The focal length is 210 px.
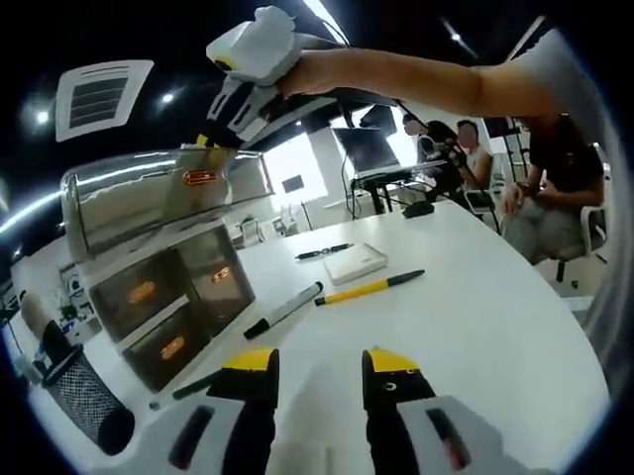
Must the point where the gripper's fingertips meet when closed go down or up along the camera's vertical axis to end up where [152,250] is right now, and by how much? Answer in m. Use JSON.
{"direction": "up", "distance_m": 0.050}

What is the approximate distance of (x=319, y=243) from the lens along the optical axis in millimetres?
599

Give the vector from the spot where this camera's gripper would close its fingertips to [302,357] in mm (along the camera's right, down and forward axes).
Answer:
(-14, 49, 50)

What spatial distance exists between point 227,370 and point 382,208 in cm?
96.0

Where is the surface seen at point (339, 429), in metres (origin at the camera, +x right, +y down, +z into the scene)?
(0.011, 0.111, 0.094)

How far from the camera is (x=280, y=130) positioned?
13.516 feet

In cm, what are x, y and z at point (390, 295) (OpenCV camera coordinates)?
(8.1, 5.2, 22.9)

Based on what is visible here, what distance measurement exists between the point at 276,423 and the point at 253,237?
3.884 metres

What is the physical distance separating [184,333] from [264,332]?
10.0 centimetres

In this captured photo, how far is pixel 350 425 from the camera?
0.095 metres

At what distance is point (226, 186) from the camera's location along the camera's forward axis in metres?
0.175

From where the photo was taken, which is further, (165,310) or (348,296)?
(348,296)

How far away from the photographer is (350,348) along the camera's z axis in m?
0.169

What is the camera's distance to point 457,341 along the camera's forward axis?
126mm

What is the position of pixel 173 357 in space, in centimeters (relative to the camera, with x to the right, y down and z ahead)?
(-16.6, 12.1, 17.0)

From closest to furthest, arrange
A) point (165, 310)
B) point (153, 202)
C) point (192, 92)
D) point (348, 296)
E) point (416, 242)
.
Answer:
point (153, 202) < point (165, 310) < point (348, 296) < point (416, 242) < point (192, 92)

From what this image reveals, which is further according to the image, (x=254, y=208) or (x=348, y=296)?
(x=254, y=208)

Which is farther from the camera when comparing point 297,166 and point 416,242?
point 297,166

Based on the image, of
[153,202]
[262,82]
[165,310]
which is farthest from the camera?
[165,310]

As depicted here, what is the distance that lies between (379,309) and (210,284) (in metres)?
0.220

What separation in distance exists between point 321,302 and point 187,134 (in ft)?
12.501

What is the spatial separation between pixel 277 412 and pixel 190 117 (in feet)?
11.630

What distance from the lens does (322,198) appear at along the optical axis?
433.1 centimetres

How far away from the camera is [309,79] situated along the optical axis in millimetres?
171

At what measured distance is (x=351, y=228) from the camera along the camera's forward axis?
668 millimetres

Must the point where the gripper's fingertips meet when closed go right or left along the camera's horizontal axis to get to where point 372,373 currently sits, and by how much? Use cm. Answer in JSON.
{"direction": "right", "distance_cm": 2.7}

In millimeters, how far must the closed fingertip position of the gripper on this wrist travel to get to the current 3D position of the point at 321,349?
69
